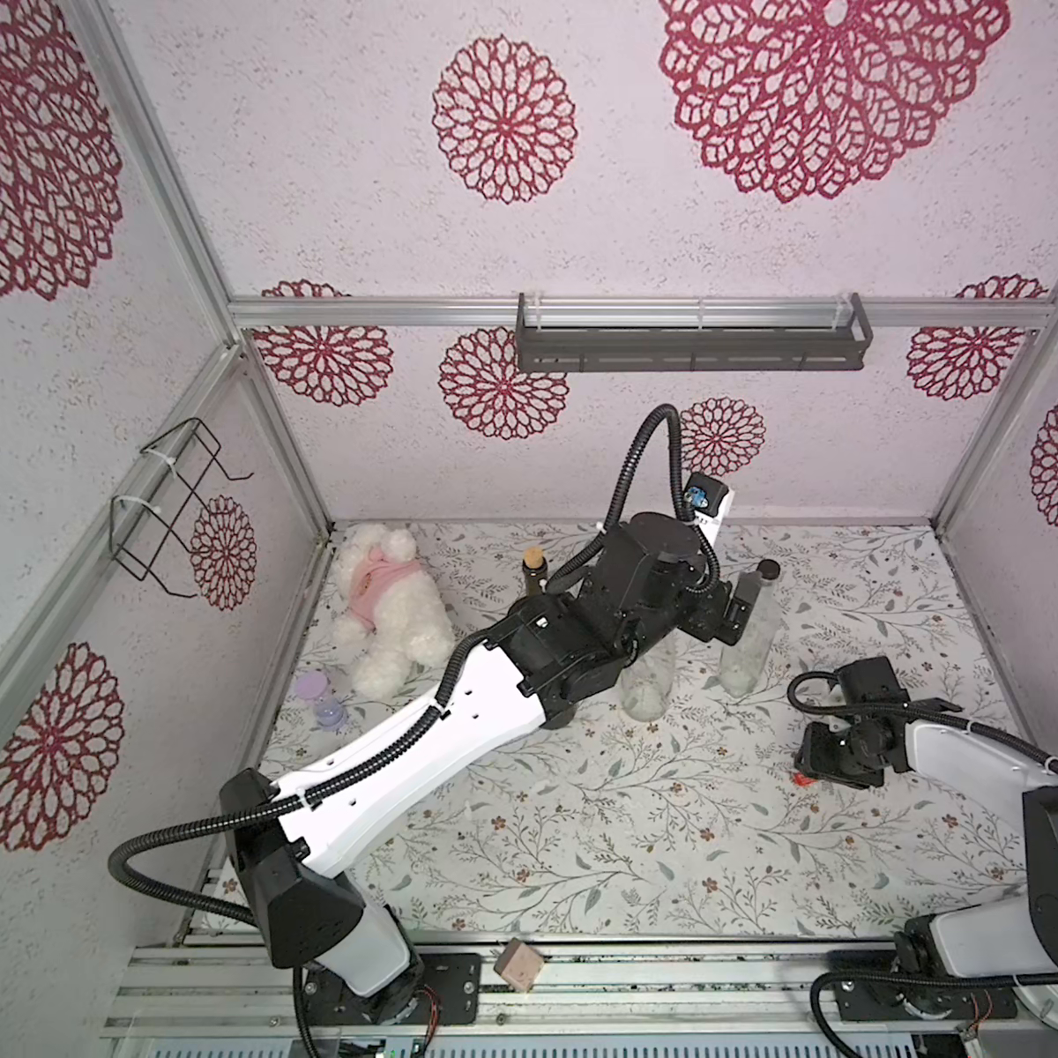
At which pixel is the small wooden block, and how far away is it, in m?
(520, 966), 0.754 m
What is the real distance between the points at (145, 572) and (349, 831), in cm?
49.9
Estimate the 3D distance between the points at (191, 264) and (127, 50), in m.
0.219
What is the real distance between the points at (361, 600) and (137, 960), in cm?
52.3
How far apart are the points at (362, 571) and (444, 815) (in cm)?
40.4
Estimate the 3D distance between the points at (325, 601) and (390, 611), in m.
0.184
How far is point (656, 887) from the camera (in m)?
0.832
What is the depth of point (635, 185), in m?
0.832
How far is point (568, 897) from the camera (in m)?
0.822
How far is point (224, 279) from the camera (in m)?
0.920
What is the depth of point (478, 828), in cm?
88.0
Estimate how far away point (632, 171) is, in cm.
82.2
